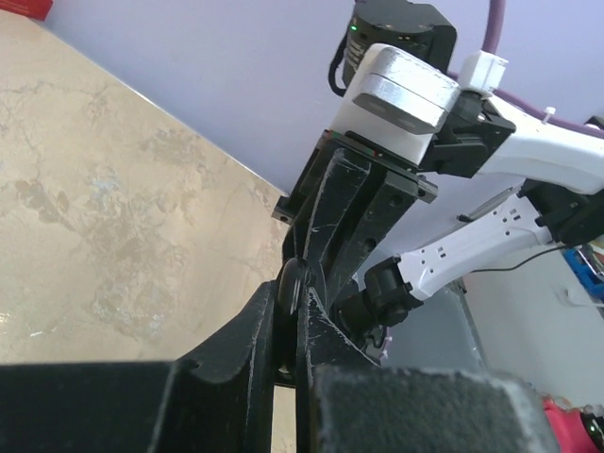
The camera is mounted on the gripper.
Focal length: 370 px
Operator: Work out how far point <179, 204> is from the camera's viewpoint.
A: 2.360 m
B: 0.252 m
C: 0.532 m
D: 1.120 m
Robot: C
Operator: How far off is point <293, 156> from whoever took this picture?
A: 1.195 m
B: 0.753 m
C: 0.475 m
D: 1.896 m
Robot: B
Operator: Need the closer of point <410, 50> and point <148, 160> to the camera.
A: point <148, 160>
B: point <410, 50>
Robot: B
Operator: Looking at this photo, what's the depth of point <578, 339>?
A: 7.747 m
B: 2.115 m
C: 4.048 m
Robot: B
